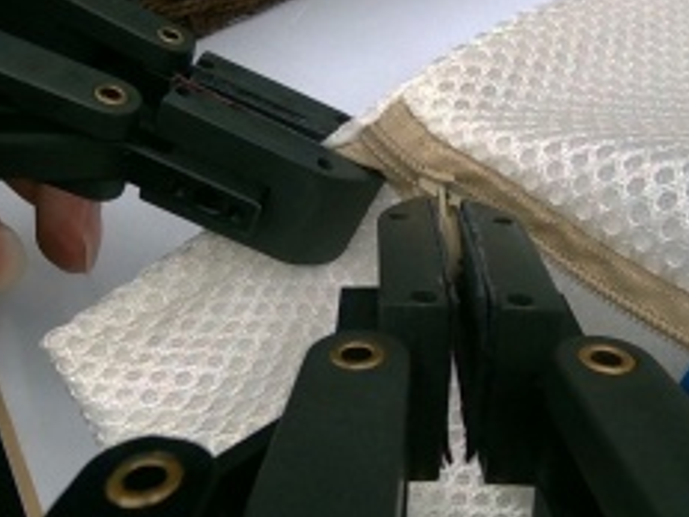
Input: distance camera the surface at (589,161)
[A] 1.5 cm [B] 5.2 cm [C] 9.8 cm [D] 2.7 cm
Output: C
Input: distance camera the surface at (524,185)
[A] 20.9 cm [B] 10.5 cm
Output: B
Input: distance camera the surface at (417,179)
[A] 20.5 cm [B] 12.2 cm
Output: B
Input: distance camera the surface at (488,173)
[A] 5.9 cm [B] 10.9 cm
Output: B
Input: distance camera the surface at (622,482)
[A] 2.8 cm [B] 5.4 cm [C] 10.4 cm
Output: B
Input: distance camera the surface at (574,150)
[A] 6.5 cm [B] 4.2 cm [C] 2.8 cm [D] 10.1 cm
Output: D
